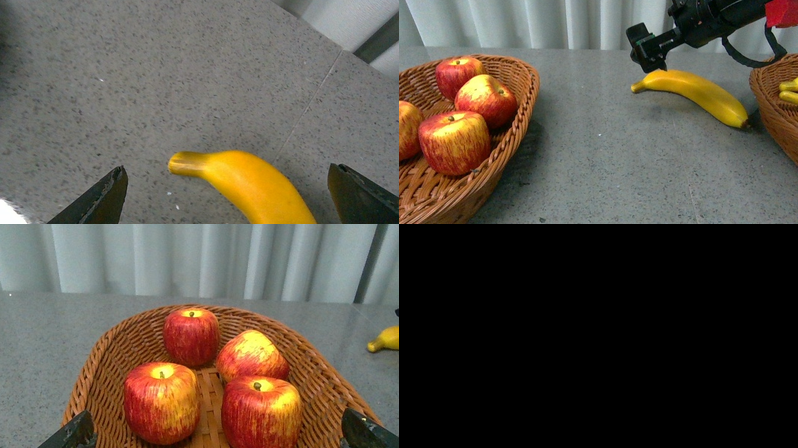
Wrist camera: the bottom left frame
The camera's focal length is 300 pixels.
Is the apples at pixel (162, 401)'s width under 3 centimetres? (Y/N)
N.
